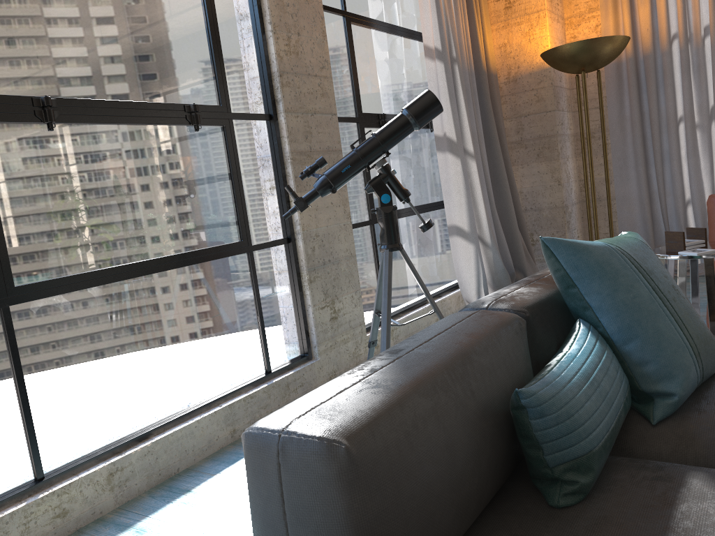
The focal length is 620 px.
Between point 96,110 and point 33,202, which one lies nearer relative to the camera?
point 33,202

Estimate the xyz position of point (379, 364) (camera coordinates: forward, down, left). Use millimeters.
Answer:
(1169, 183, -42)

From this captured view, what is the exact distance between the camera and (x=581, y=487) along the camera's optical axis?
116 cm

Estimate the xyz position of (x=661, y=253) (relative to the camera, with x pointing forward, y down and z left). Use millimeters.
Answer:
(2464, -57, -1210)

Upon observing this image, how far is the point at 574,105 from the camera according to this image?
5499mm

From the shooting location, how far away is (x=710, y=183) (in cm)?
480

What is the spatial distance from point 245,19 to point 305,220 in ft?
3.34

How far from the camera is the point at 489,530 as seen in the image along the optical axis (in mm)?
1144

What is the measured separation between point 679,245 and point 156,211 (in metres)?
2.09

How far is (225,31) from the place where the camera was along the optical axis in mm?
2875

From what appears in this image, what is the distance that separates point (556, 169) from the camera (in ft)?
17.0

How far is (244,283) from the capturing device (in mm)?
2914

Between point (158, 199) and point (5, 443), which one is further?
point (158, 199)

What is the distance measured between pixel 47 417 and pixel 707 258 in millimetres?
2447

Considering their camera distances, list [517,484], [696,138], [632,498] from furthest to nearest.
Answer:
1. [696,138]
2. [517,484]
3. [632,498]

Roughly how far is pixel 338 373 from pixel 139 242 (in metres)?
1.38

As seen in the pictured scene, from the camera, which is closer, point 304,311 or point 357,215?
point 304,311

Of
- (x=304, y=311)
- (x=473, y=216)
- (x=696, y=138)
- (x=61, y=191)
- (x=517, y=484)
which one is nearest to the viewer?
(x=517, y=484)

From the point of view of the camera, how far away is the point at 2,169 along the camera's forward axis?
6.65 feet

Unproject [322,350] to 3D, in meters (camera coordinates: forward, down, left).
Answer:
(3.27, 0.43, 0.18)

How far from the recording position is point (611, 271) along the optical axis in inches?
62.5

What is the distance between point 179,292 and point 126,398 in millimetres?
478

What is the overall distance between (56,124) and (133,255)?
0.55 m
